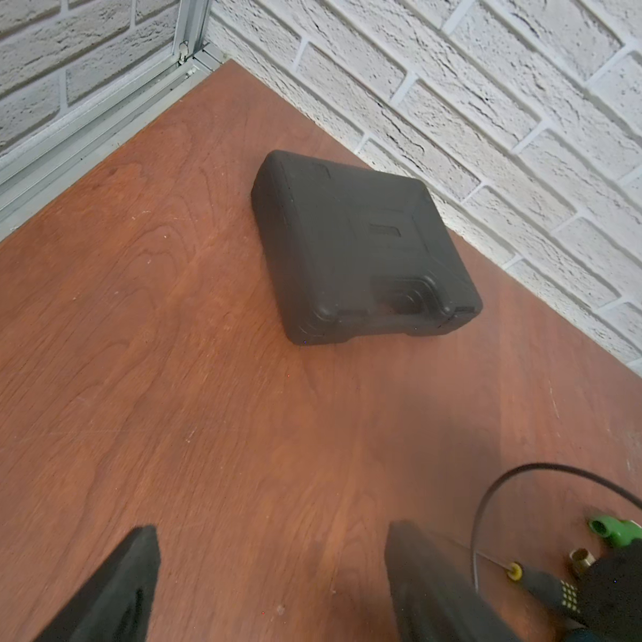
### Distance from the jaw tips to the case at (358, 250) along the approach axis?
roughly 284 millimeters

### How far to the left or right of where the gripper is pointing is the case at (358, 250)?
right: 80 millimeters

